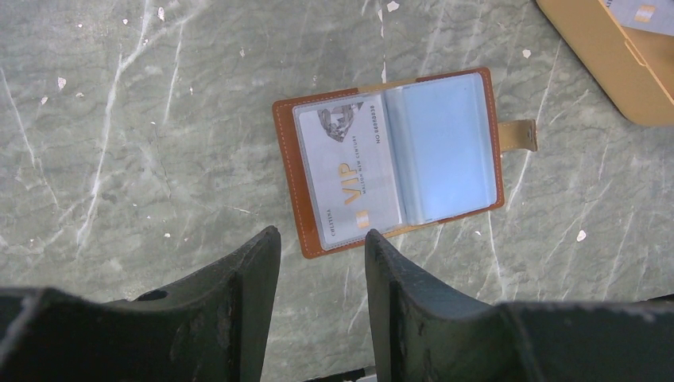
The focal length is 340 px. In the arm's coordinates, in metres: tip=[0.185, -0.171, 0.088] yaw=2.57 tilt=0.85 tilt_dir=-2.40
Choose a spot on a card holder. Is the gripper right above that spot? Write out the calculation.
Card holder: at (389, 146)
Spot straight below the gripper: (293, 211)
Offset right in the image ≈ 0.063 m
Offset up in the image ≈ 0.043 m
Image right, in the arm's axes = (cos(yaw), sin(yaw)) = (cos(2.57), sin(2.57)) = (-0.841, 0.541)
Image up, in the arm's axes = (-sin(yaw), cos(yaw)) = (-0.541, -0.841)
Move = offset right × image right + offset up × image up = 0.063 × (-0.841, 0.541) + 0.043 × (-0.541, -0.841) = (-0.076, -0.002) m
Target = tip + move = (0.185, -0.171) + (-0.076, -0.002) = (0.109, -0.173) m
Distance to move = √((-0.076)² + (-0.002)²) = 0.076 m
Lined up (within 0.02 m)? 0.076 ≥ 0.02, so no
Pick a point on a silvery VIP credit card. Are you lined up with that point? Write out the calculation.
Silvery VIP credit card: at (342, 133)
Spot straight below the gripper: (293, 211)
Offset right in the image ≈ 0.030 m
Offset up in the image ≈ 0.050 m
Image right, in the arm's axes = (cos(yaw), sin(yaw)) = (cos(2.57), sin(2.57)) = (-0.841, 0.541)
Image up, in the arm's axes = (-sin(yaw), cos(yaw)) = (-0.541, -0.841)
Move = offset right × image right + offset up × image up = 0.030 × (-0.841, 0.541) + 0.050 × (-0.541, -0.841) = (-0.052, -0.026) m
Target = tip + move = (0.185, -0.171) + (-0.052, -0.026) = (0.133, -0.197) m
Distance to move = √((-0.052)² + (-0.026)²) = 0.058 m
Lined up (within 0.02 m)? 0.058 ≥ 0.02, so no
